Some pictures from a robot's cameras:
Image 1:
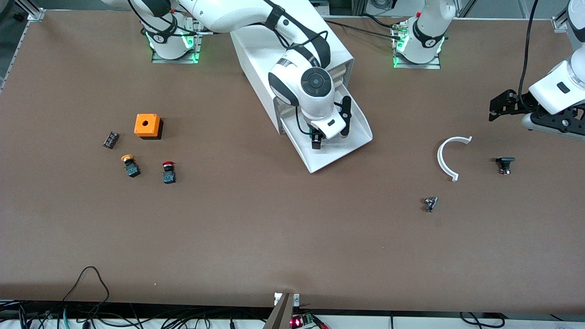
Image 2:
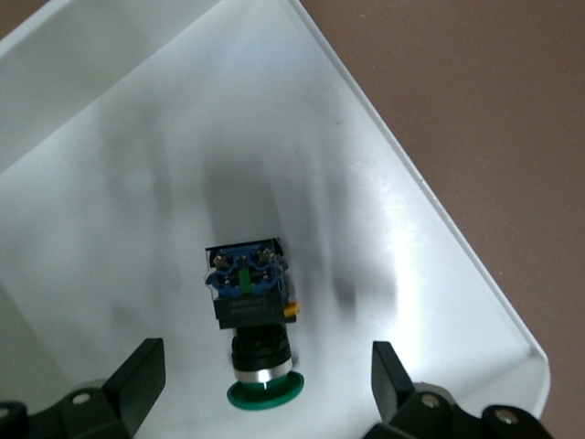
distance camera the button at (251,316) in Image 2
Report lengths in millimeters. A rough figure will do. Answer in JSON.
{"answer_mm": 166}
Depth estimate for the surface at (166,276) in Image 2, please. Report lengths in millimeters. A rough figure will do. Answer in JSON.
{"answer_mm": 199}
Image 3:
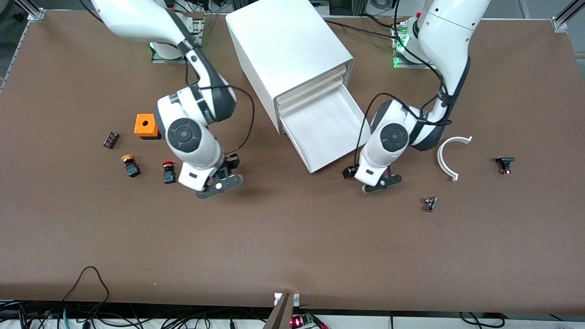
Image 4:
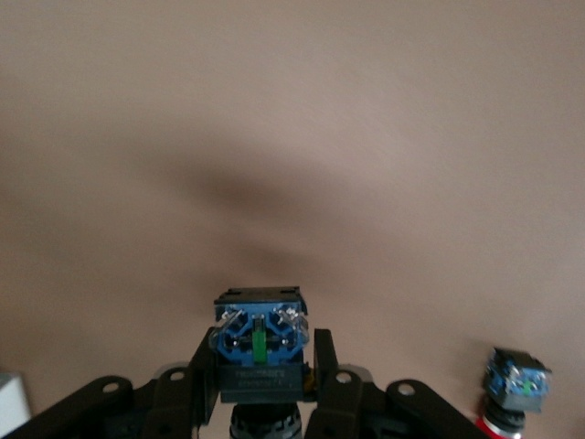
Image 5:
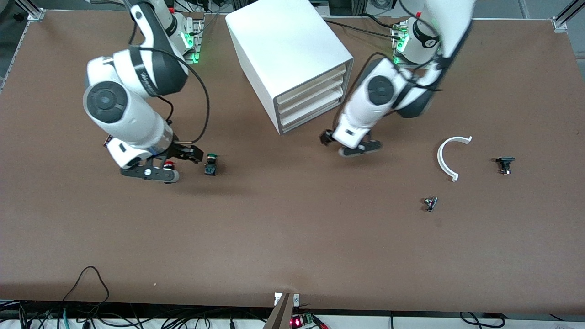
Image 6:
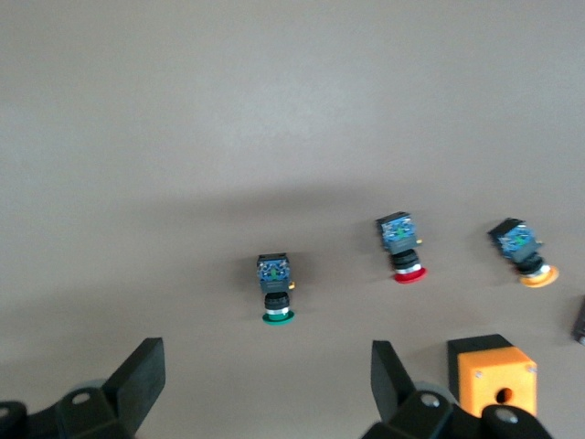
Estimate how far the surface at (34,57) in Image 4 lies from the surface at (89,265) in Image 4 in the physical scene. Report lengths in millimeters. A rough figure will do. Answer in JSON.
{"answer_mm": 159}
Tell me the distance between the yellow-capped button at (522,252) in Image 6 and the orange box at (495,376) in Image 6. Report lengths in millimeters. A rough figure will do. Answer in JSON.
{"answer_mm": 144}
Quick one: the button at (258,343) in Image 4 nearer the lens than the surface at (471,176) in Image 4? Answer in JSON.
{"answer": true}
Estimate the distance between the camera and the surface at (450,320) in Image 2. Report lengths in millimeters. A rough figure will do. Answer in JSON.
{"answer_mm": 191}
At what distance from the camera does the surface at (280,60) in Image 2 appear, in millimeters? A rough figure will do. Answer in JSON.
{"answer_mm": 187}
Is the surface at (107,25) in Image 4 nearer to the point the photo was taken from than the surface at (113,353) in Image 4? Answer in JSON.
{"answer": true}
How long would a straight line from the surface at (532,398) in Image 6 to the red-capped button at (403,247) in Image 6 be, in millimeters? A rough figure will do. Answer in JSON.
{"answer_mm": 230}
